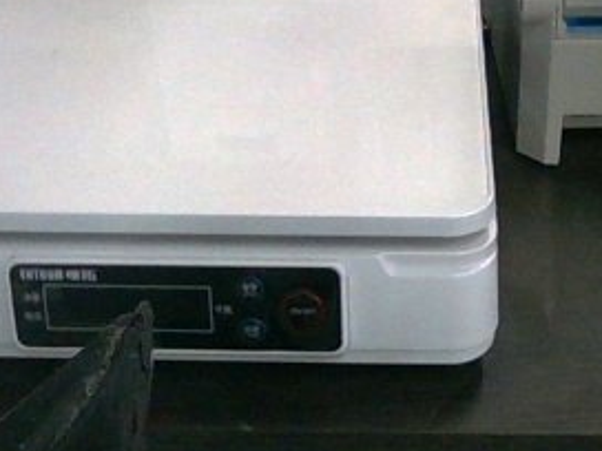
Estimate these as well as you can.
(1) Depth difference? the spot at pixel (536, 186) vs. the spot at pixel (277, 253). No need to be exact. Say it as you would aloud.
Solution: Fifteen centimetres
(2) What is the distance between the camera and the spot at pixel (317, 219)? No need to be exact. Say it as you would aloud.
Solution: Thirty-five centimetres
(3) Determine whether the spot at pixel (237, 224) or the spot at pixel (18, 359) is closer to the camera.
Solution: The spot at pixel (237, 224)
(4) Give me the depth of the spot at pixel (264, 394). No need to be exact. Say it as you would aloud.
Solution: Thirty-nine centimetres
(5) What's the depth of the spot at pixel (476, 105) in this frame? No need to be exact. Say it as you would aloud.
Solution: Forty-one centimetres
